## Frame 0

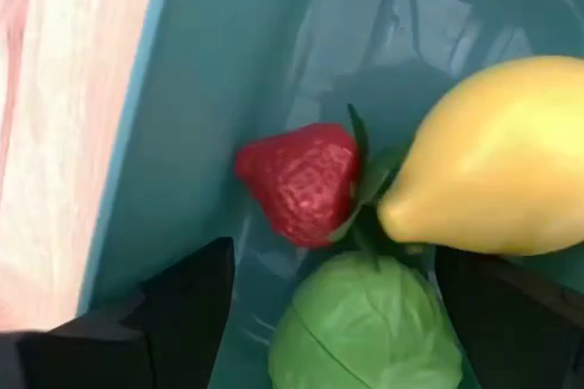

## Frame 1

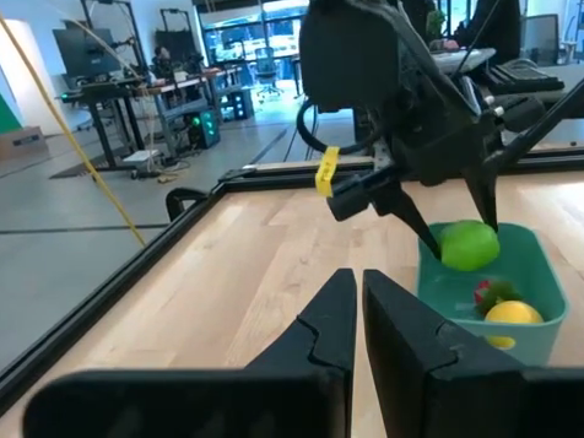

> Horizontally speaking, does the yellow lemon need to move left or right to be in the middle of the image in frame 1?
left
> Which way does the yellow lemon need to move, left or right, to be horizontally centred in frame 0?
left
